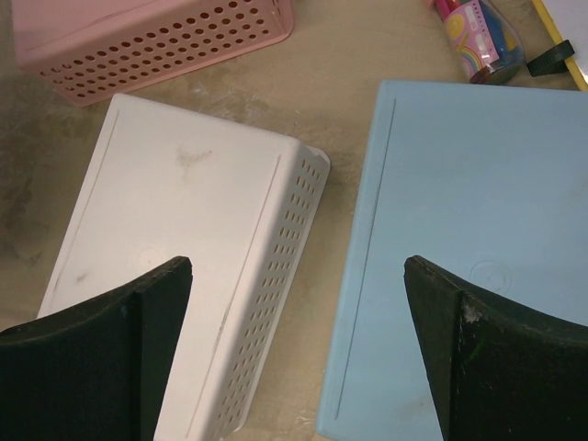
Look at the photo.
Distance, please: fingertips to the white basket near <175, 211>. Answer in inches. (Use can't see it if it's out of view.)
7.2
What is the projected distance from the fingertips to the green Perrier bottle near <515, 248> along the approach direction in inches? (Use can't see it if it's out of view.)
can't see it
